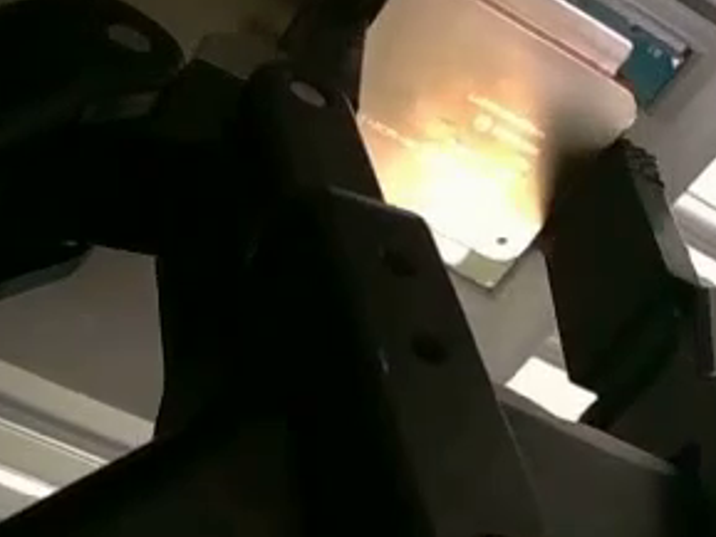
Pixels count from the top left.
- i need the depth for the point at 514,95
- Somewhere near 14.1 cm.
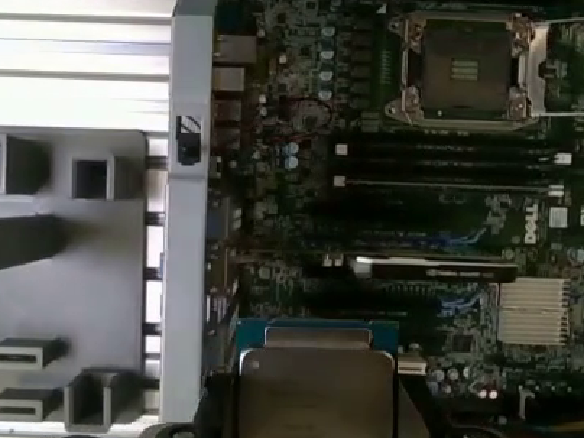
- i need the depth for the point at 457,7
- Somewhere near 37.9 cm.
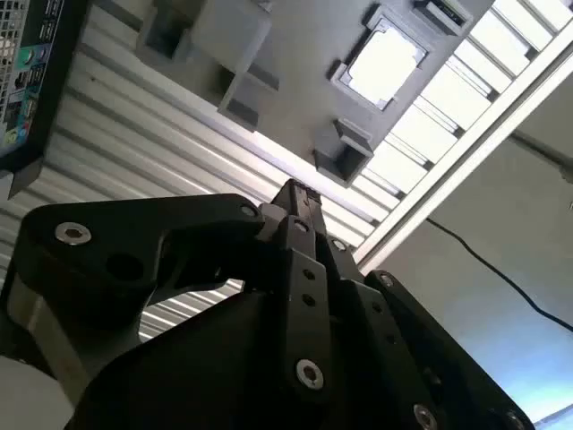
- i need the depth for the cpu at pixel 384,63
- Somewhere near 27.4 cm.
